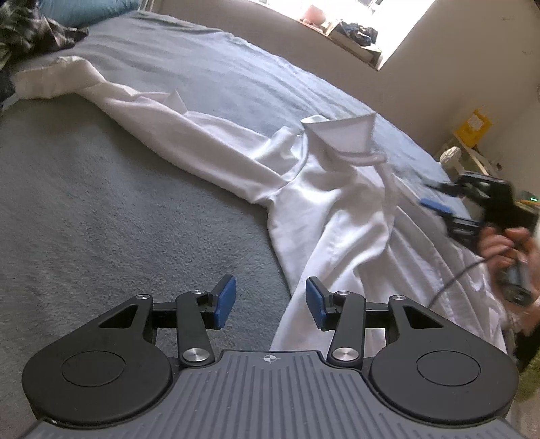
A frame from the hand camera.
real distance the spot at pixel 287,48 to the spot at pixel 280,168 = 130.1 centimeters
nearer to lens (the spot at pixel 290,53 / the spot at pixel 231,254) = The spot at pixel 231,254
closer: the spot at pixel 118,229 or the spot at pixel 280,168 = The spot at pixel 118,229
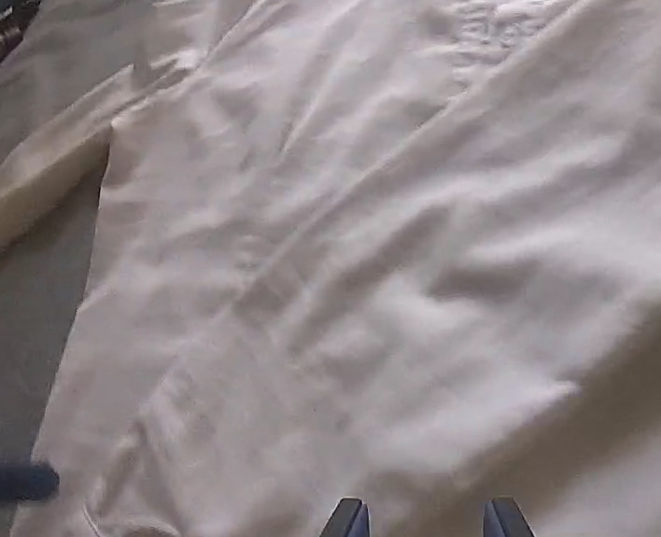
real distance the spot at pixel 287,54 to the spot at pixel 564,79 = 17.7 centimeters
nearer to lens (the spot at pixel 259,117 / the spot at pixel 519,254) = The spot at pixel 519,254
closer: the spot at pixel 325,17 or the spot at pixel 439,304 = The spot at pixel 439,304
